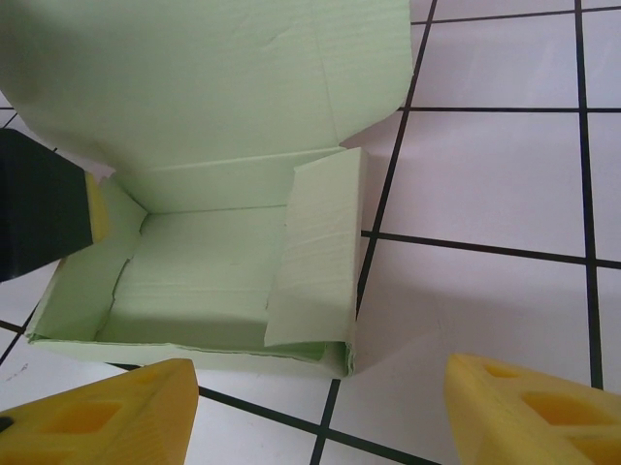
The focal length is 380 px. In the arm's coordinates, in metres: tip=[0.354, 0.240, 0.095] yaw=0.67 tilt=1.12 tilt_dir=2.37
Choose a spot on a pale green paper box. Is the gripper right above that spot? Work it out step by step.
Pale green paper box: pixel (220, 106)
Where the gripper would land: (367, 435)
Error right in the picture ≈ -0.047 m
Error up in the picture ≈ 0.133 m
Picture right, in the arm's axes = (cos(yaw), sin(yaw)) = (cos(0.67), sin(0.67)) = (0.784, 0.621)
Picture up, in the arm's axes = (-sin(yaw), cos(yaw)) = (-0.621, 0.784)
Move = error right × picture right + error up × picture up = -0.047 × (0.784, 0.621) + 0.133 × (-0.621, 0.784) = (-0.119, 0.075) m
New position = tip + move = (0.354, 0.240) + (-0.119, 0.075) = (0.235, 0.315) m
Distance to move = √((-0.119)² + 0.075²) = 0.141 m
Lined up (within 0.02 m)? 0.141 ≥ 0.02, so no
